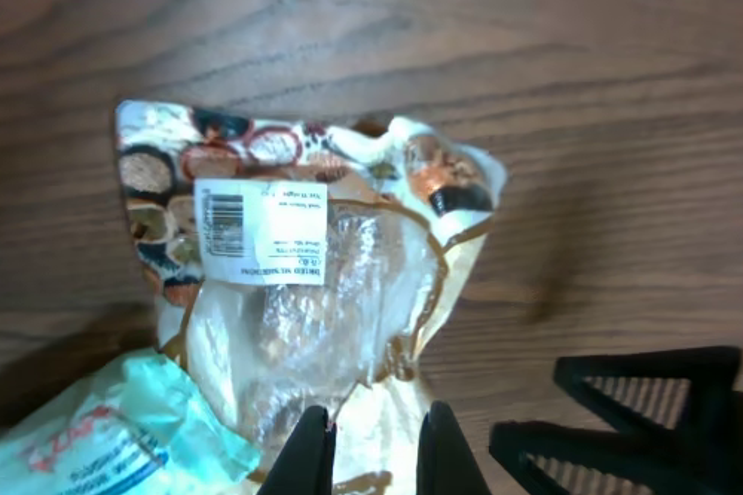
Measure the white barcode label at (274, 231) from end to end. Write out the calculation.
Actual size ≈ 4.8 cm
Opposite edges: (199, 231), (326, 231)
Size in the image = 326 − 199 = 127 px
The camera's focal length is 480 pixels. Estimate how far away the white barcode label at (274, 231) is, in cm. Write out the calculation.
Distance = focal length × actual size ÷ size in the image = 480 × 4.8 ÷ 127 = 18.1 cm
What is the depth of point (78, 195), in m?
0.181
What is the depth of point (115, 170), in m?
0.182
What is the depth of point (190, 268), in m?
0.193
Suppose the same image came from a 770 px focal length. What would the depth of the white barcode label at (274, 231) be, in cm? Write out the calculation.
Distance = focal length × actual size ÷ size in the image = 770 × 4.8 ÷ 127 = 29.1 cm
